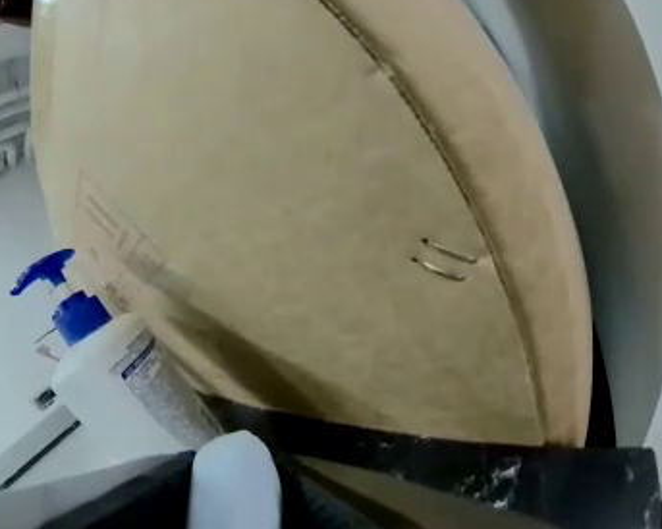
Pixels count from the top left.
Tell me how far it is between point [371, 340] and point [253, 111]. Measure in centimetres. 9.4 centimeters.
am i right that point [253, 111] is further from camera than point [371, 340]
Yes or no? No.
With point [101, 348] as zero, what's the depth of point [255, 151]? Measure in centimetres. -3.2 centimeters.
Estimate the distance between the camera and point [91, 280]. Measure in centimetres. 22.4 centimeters.
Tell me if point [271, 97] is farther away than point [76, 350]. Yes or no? No.
